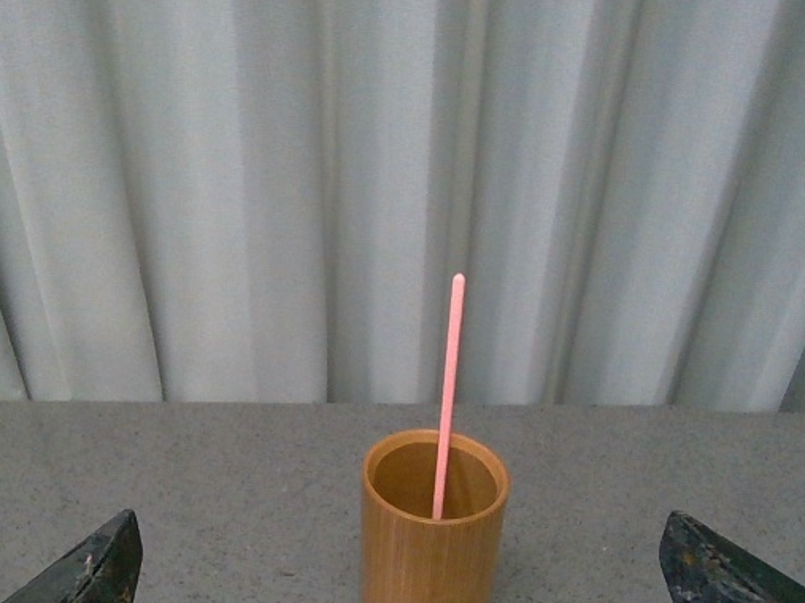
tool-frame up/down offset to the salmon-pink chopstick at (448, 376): Down: 0.117 m.
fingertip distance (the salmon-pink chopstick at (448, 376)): 0.288 m.
